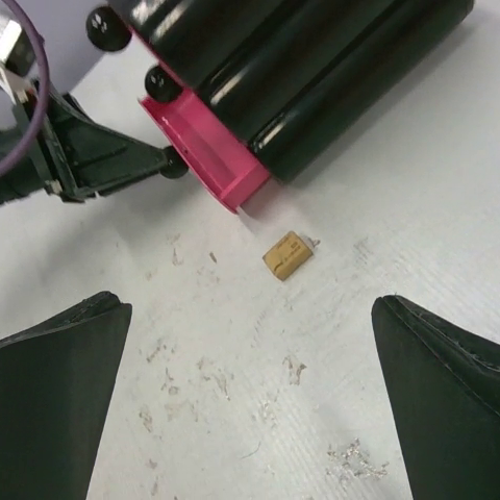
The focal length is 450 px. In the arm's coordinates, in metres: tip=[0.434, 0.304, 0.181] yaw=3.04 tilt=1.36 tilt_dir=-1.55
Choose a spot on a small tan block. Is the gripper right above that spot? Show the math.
Small tan block: pixel (289, 252)
Where the gripper would land: (380, 384)
Gap right in the image ≈ -0.053 m
Gap up in the image ≈ 0.097 m
Image right, in the arm's axes = (cos(yaw), sin(yaw)) = (cos(3.04), sin(3.04)) = (-0.995, 0.101)
Image up, in the arm's axes = (-sin(yaw), cos(yaw)) = (-0.101, -0.995)
Move = gap right · image right + gap up · image up = -0.053 · (-0.995, 0.101) + 0.097 · (-0.101, -0.995) = (0.043, -0.102) m
Target = tip + move = (0.434, 0.304) + (0.043, -0.102) = (0.477, 0.202) m
Length of the move = √(0.043² + (-0.102)²) = 0.111 m
Lined up (within 0.02 m)? 0.111 ≥ 0.02, so no
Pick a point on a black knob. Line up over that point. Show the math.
Black knob: pixel (164, 89)
Where the gripper would land: (380, 384)
Gap right in the image ≈ -0.117 m
Gap up in the image ≈ 0.216 m
Image right, in the arm's axes = (cos(yaw), sin(yaw)) = (cos(3.04), sin(3.04)) = (-0.995, 0.101)
Image up, in the arm's axes = (-sin(yaw), cos(yaw)) = (-0.101, -0.995)
Move = gap right · image right + gap up · image up = -0.117 · (-0.995, 0.101) + 0.216 · (-0.101, -0.995) = (0.095, -0.227) m
Target = tip + move = (0.434, 0.304) + (0.095, -0.227) = (0.529, 0.077) m
Length of the move = √(0.095² + (-0.227)²) = 0.246 m
Lined up before the move (within 0.02 m)? 0.246 ≥ 0.02, so no
